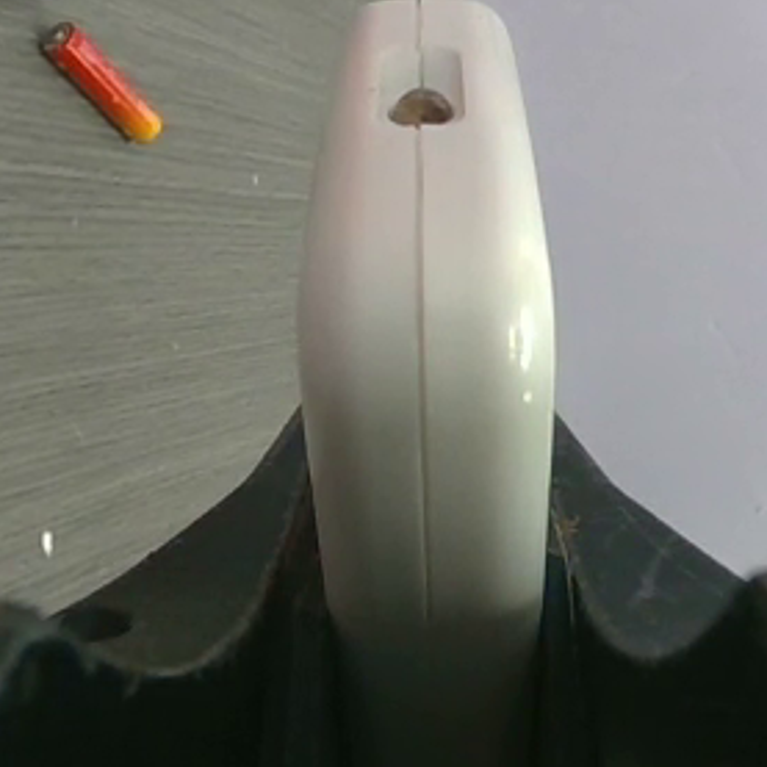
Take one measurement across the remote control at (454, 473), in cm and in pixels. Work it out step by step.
Actual span ≈ 1.7 cm
Endpoints: (310, 478), (550, 470)
Span in the image = sqrt((550 - 310)^2 + (478 - 470)^2) = 240 px
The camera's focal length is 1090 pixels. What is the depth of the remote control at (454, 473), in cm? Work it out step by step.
Depth = focal length * actual span / span in the image = 1090 * 1.7 / 240 = 7.7 cm
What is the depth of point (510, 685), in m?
0.085
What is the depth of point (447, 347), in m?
0.072
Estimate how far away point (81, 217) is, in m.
0.288
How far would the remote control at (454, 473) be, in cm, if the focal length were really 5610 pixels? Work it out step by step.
Depth = focal length * actual span / span in the image = 5610 * 1.7 / 240 = 39.7 cm
